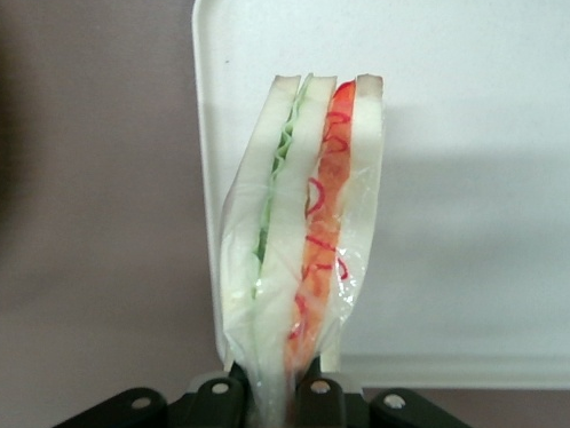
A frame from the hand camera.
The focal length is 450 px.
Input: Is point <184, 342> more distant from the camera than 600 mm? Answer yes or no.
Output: no
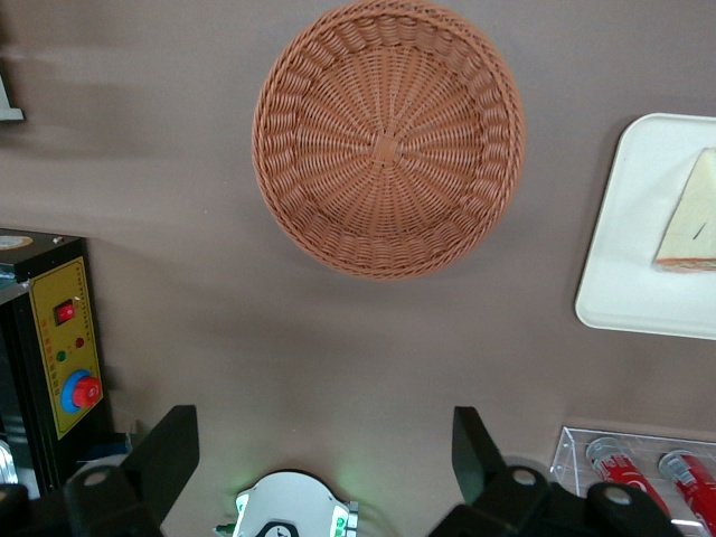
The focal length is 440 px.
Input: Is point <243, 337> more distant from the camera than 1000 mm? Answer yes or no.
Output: no
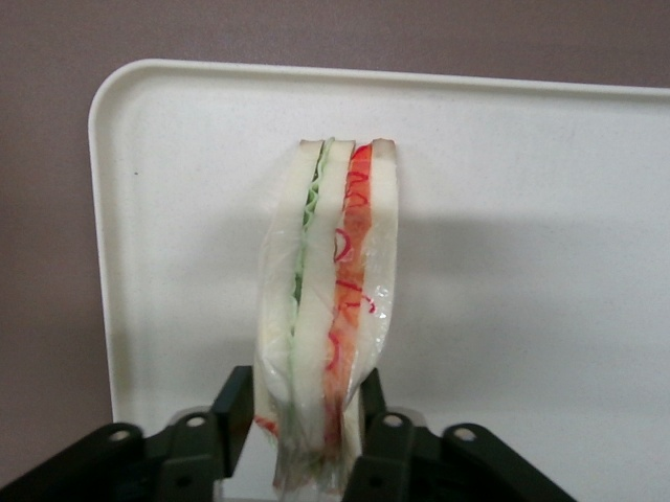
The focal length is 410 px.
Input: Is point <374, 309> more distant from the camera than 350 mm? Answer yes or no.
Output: no
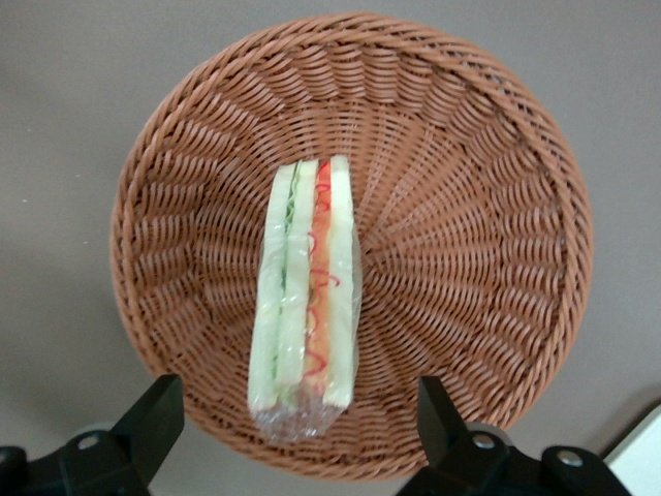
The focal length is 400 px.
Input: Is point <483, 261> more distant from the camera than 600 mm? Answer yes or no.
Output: no
